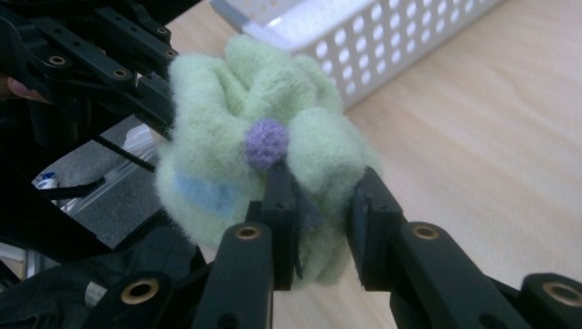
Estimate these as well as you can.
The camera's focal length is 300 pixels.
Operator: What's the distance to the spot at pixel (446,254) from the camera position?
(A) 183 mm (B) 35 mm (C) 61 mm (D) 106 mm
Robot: (C)
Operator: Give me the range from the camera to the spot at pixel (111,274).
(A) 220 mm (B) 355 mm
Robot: (B)
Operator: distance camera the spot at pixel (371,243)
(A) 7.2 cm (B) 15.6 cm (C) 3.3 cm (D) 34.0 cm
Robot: (A)
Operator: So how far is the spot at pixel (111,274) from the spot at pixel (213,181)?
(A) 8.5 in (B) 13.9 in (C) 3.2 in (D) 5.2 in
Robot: (B)
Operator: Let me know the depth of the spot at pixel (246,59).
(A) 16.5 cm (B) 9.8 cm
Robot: (B)
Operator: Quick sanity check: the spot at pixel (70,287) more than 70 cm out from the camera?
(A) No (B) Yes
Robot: (A)
